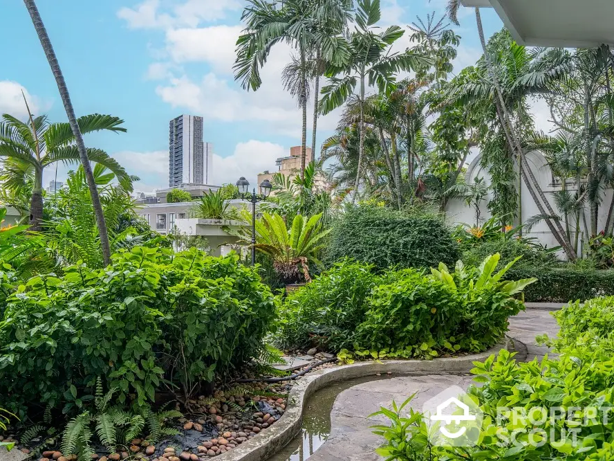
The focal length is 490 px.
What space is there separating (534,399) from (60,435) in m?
2.43

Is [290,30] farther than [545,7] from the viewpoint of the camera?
Yes

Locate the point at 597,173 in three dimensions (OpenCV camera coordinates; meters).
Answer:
(7.99, -1.57, 13.55)

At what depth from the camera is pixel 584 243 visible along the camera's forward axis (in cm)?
1453

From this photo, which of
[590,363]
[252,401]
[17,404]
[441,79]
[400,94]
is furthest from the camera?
[441,79]

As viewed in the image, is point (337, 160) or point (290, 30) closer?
point (290, 30)

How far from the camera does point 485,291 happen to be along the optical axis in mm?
5255

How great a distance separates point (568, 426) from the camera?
1.20m

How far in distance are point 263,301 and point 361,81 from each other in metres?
13.5

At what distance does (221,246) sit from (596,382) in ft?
38.3

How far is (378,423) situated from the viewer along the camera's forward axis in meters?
3.32

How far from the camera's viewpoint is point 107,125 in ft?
27.4

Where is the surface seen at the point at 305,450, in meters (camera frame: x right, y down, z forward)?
(-0.01, 1.37, 3.04)

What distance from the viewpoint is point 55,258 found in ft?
16.0

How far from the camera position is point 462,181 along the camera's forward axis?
60.3 feet

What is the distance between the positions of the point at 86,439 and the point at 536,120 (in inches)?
719

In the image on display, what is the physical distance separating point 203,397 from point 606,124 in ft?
48.3

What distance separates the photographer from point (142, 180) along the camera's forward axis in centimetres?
2167

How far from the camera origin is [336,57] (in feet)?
45.4

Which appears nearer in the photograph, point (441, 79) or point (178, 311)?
point (178, 311)

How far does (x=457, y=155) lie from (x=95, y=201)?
60.9 ft

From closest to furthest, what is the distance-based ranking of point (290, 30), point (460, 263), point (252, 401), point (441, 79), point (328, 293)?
point (252, 401)
point (328, 293)
point (460, 263)
point (290, 30)
point (441, 79)

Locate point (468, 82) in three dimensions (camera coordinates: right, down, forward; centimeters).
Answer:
(501, -460, 1518)
